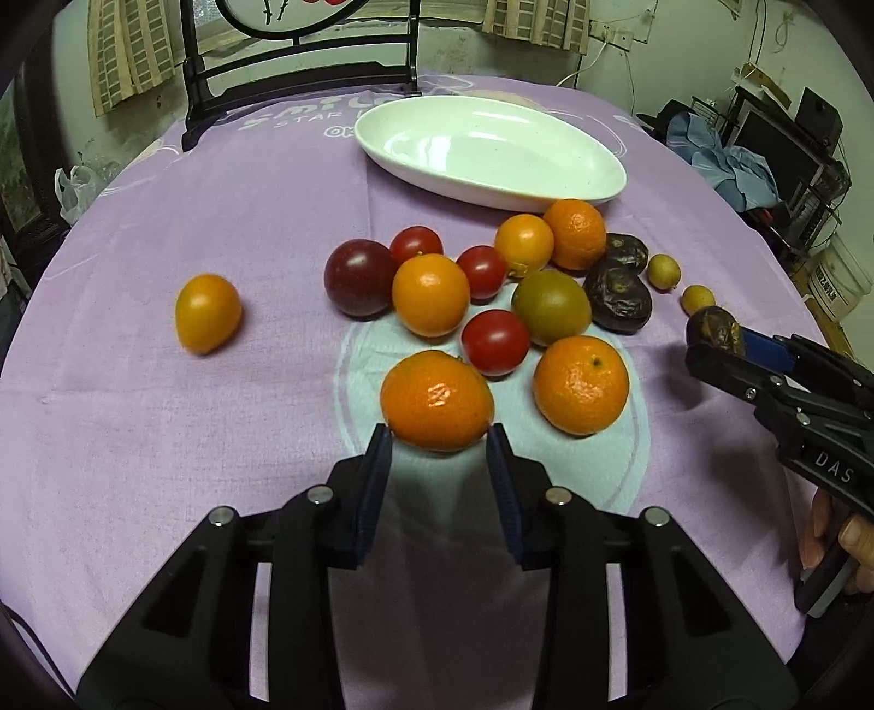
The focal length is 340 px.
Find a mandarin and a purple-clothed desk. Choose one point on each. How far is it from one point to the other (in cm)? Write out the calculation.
Mandarin: at (437, 401), depth: about 11.6 cm
Purple-clothed desk: at (164, 437), depth: about 12.2 cm
Offset across the image: about 13.9 cm
Depth offset = 12.2 - 11.6 = 0.6 cm
Total distance = sqrt(offset across the image^2 + depth offset^2) = sqrt(13.9^2 + 0.6^2) = 13.9 cm
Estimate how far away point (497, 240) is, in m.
0.188
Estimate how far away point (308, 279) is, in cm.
18.4
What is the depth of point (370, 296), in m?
0.157
